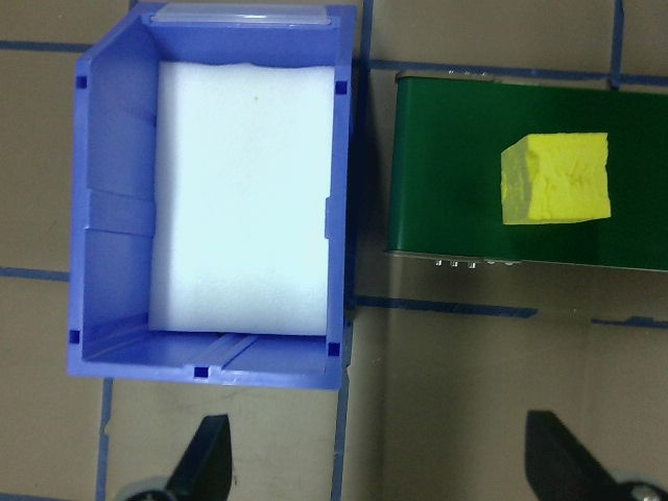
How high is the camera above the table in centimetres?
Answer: The camera is at 48.0cm.
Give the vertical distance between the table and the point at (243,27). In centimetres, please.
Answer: It's 6.8cm up.
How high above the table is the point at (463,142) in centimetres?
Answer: It's 7.0cm up.
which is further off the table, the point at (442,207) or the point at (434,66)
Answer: It's the point at (442,207).
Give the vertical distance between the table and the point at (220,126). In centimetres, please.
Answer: It's 3.6cm up.
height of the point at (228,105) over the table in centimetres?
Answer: It's 3.6cm up.
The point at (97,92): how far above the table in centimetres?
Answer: It's 12.7cm up.
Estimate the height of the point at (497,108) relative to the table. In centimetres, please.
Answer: Its height is 7.0cm.
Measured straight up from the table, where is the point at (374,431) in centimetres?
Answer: Its height is 0.0cm.
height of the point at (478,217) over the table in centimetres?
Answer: It's 7.0cm up.
